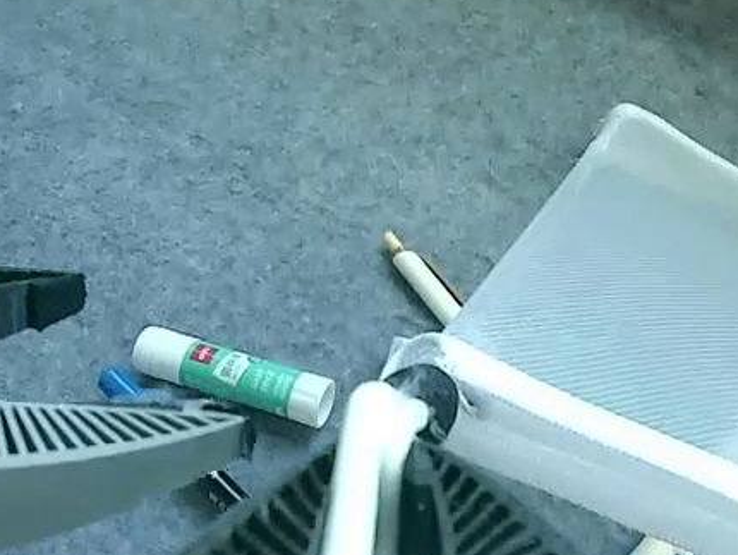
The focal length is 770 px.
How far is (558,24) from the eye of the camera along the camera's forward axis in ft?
1.330

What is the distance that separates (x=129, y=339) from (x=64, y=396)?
0.110ft

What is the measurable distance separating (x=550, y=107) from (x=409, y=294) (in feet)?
0.408

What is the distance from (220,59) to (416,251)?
160 millimetres

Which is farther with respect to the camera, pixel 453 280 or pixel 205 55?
pixel 205 55

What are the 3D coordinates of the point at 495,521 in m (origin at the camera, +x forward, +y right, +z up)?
(0.104, 0.017, -0.033)

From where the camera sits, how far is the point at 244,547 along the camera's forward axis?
0.327 ft

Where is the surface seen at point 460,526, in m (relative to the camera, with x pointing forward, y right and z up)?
(0.104, 0.013, -0.034)

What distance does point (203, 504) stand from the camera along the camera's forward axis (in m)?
0.299

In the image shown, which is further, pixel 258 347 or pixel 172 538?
pixel 258 347

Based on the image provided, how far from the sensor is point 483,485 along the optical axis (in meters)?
0.110

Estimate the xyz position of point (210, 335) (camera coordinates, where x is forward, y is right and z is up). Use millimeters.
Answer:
(336, -67, -25)

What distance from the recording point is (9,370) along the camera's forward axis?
1.108 feet

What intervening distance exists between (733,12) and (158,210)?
1.012 ft

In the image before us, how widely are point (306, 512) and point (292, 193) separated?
0.271 metres

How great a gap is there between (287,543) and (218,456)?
2.88 inches

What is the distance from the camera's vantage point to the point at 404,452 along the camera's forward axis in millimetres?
124

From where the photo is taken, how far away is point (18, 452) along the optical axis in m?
0.149

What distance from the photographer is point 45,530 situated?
0.149 meters

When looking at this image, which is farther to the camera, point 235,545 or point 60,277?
point 60,277

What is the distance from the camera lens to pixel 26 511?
0.481ft

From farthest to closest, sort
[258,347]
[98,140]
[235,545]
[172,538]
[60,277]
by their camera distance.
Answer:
[98,140], [258,347], [172,538], [60,277], [235,545]

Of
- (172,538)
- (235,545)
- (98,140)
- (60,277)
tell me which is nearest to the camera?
(235,545)
